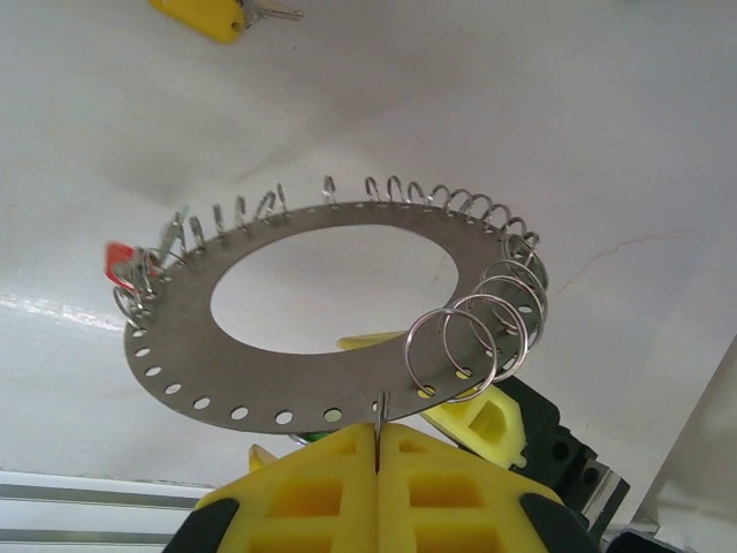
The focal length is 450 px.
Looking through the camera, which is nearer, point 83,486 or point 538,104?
point 83,486

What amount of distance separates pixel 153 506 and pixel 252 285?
165 mm

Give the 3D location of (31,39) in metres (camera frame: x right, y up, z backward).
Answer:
(-0.153, 0.107, -0.203)

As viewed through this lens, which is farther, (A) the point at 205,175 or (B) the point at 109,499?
(B) the point at 109,499

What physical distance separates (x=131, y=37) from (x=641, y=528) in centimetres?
76.7

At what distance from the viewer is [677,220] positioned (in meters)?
0.435

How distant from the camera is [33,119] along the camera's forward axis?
0.212 m

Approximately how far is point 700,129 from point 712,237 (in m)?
0.124

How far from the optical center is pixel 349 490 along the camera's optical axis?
6.7 centimetres

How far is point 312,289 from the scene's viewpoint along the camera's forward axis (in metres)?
0.298

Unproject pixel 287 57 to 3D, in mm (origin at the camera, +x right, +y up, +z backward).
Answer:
(-45, 121, -249)

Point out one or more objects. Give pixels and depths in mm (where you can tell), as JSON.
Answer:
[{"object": "white table", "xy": [518, 115], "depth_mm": 323}, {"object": "keyring", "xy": [265, 375]}, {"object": "small red-headed key", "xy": [119, 263]}, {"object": "small yellow-headed key", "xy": [213, 14]}]

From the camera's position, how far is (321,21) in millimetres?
251

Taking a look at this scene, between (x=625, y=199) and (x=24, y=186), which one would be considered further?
(x=625, y=199)

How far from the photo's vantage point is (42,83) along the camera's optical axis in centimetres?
20.9

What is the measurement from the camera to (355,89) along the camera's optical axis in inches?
10.62

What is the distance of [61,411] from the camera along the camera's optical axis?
0.256 m

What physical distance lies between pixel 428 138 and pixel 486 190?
0.063 meters
